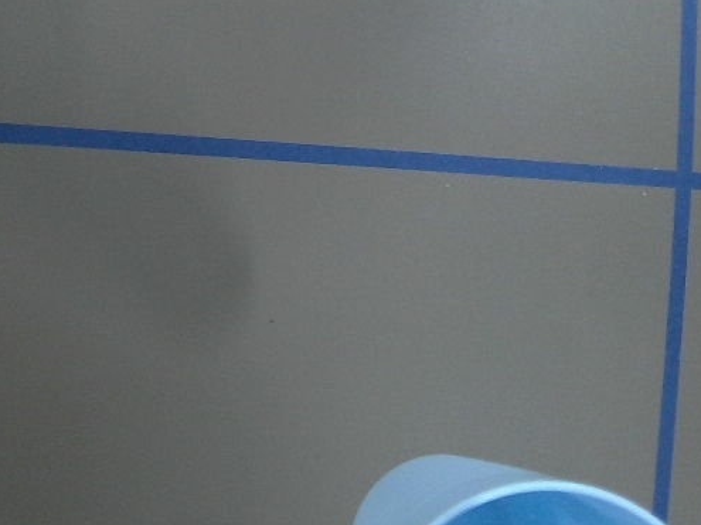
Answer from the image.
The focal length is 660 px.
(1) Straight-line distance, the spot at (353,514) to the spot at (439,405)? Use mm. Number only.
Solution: 77
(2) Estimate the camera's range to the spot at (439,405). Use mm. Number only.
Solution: 371
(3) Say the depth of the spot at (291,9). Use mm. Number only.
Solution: 354
